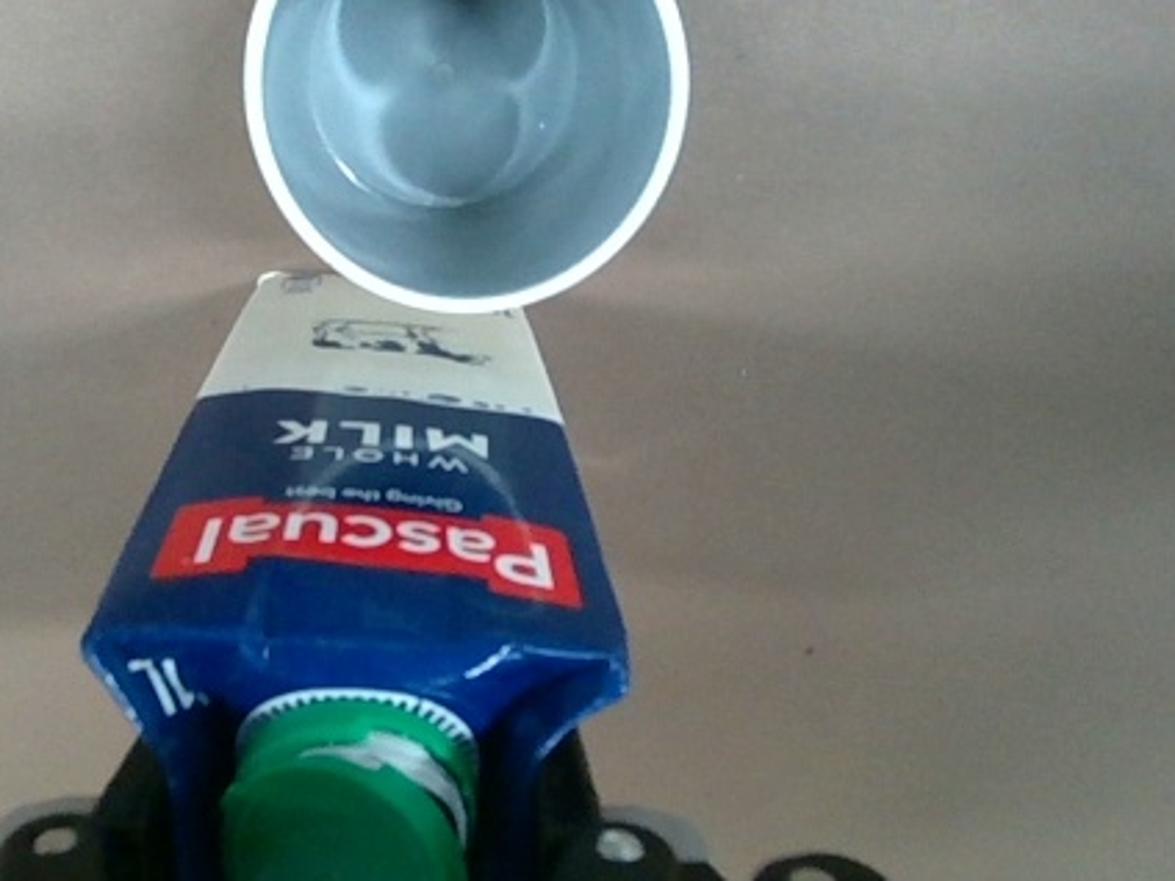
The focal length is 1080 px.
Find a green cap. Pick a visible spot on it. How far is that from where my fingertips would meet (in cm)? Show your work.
Where the fingertips would meet: at (365, 791), depth ≈ 16.4 cm
Green cap: at (347, 810), depth ≈ 11.5 cm
Forward = object depth - fingertip depth = 11.5 - 16.4 = -4.9 cm
Right of the fingertips ≈ 0.1 cm
Down from the fingertips ≈ -1.7 cm
Straight-line distance = √(forward² + right² + down²) = √((-4.9)² + 0.1² + (-1.7)²) = 5.2 cm
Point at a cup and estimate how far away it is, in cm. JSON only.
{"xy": [469, 54], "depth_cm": 28.1}
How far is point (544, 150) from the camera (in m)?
0.286
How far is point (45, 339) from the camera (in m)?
0.306
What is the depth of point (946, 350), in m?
0.316
